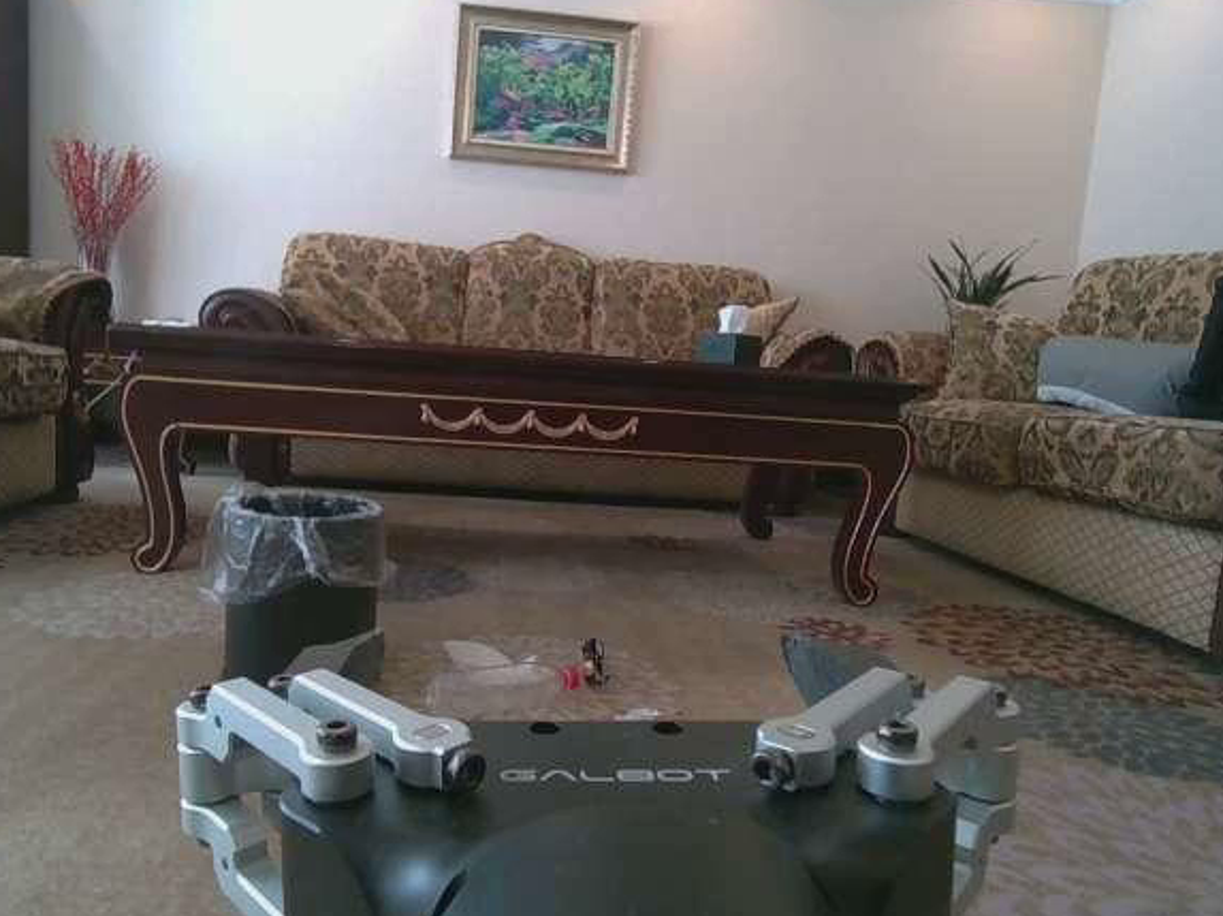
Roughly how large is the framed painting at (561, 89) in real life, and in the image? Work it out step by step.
Physical size ~ 76.7 cm
Edges: (458, 81), (632, 95)
Size in pixels = sqrt((632 - 458)**2 + (95 - 81)**2) = 175 px
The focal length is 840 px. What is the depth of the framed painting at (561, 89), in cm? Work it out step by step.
Distance = focal length * physical size / size in pixels = 840 * 76.7 / 175 = 368.2 cm
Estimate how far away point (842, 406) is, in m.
1.79
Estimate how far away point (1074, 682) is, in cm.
143.1
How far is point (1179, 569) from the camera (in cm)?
158.7
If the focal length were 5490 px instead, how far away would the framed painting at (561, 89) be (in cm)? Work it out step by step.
Distance = focal length * physical size / size in pixels = 5490 * 76.7 / 175 = 2406.2 cm
